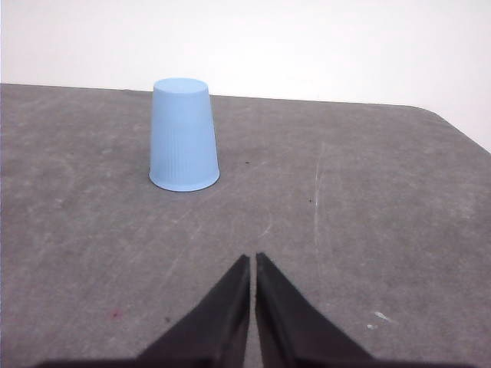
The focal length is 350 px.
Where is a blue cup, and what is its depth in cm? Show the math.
Pixel: (182, 146)
Edge pixels: (184, 78), (184, 191)
Apparent size = 191 - 78 = 113 px
True size: about 12.3 cm
Distance from the camera = focal length * true size / apparent size = 350 * 12.3 / 113 = 38.1 cm
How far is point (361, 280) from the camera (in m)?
0.289
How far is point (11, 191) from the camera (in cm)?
36.6
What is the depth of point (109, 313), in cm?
24.6
